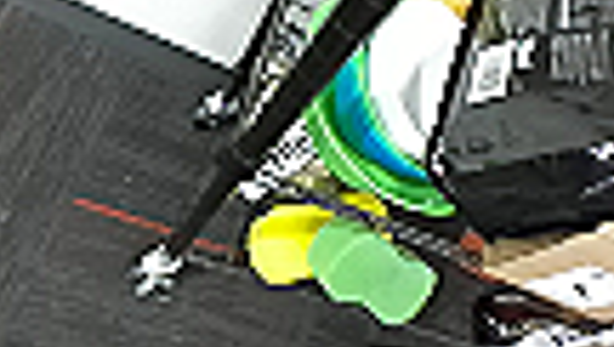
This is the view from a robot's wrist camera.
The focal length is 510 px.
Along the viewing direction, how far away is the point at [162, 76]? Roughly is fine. roughly 107 centimeters
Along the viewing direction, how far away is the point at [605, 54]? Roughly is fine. roughly 32 centimeters
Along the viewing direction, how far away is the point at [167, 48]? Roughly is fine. roughly 100 centimeters
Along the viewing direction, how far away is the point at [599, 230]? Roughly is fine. roughly 38 centimeters
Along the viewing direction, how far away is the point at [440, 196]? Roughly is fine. roughly 40 centimeters
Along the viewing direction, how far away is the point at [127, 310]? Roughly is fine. roughly 91 centimeters
